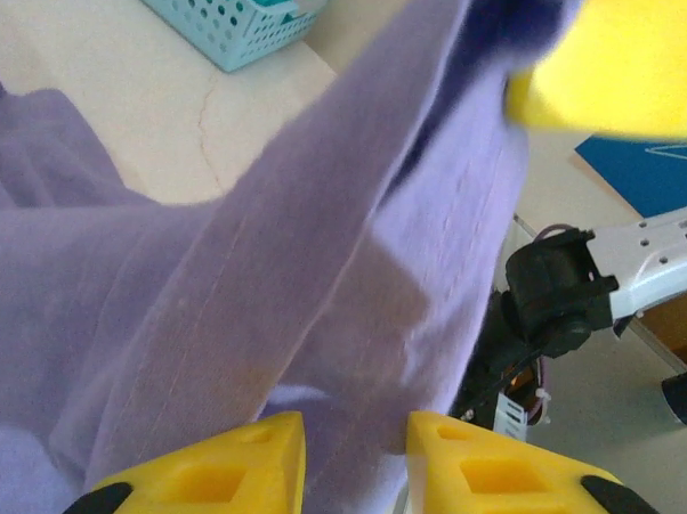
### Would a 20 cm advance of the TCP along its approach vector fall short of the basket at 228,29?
yes

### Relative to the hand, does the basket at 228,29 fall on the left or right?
left

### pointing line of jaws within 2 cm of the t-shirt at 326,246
no

